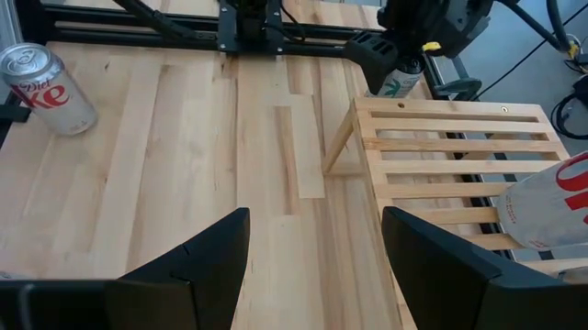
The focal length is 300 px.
<question>Determine, in the wrist camera frame, whether the TCP must shift up or down to point straight at the silver-and-red can at pixel (38, 78).</question>
<answer>up</answer>
<question>What distance separates the white can at pixel (542, 205) from the camera in mm?</question>
<answer>243</answer>
<question>What advance is still needed to bring the fingertips level with the silver-and-red can at pixel (38, 78) in mm?</question>
<answer>273</answer>
<question>Would you say the white can at pixel (542, 205) is left or right of the gripper?</question>
<answer>right</answer>
